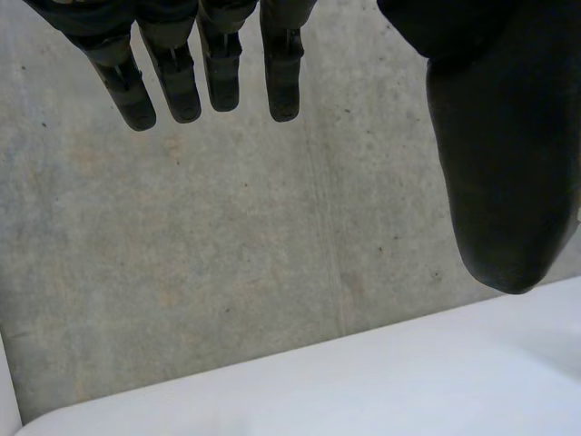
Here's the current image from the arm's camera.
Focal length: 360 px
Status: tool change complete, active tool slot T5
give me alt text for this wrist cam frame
A black robotic hand hangs over a grey floor beside a smooth white surface.
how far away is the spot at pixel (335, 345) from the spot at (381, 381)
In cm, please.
approximately 15.7 cm
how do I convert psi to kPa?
Multiply the psi value by about 6.895 to get kPa.
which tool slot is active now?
The active tool slot is T5.
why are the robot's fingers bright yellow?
They're not yellow, they're black
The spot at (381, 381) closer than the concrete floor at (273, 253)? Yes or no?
yes
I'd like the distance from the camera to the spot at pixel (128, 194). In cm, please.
approximately 60.6 cm
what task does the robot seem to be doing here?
No clear task, hand looks idle
